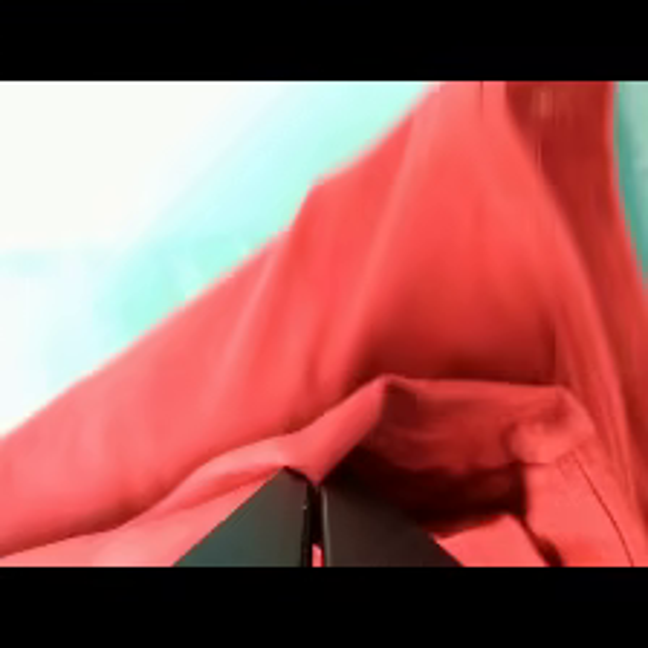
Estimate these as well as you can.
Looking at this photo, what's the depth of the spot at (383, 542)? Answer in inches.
4.4 inches.
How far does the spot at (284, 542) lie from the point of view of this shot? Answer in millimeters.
115 millimeters.
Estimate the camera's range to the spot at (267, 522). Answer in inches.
4.8 inches.
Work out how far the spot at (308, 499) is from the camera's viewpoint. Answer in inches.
5.4 inches.
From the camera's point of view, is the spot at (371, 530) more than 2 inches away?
Yes.
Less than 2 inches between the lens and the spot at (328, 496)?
No.
